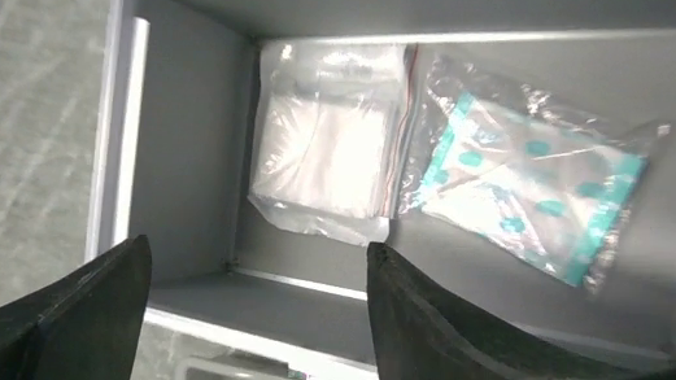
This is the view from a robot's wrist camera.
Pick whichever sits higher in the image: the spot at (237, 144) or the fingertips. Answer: The spot at (237, 144)
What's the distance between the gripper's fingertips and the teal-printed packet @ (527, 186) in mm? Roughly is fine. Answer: About 179 millimetres
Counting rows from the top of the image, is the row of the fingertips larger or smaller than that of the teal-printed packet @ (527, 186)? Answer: Larger
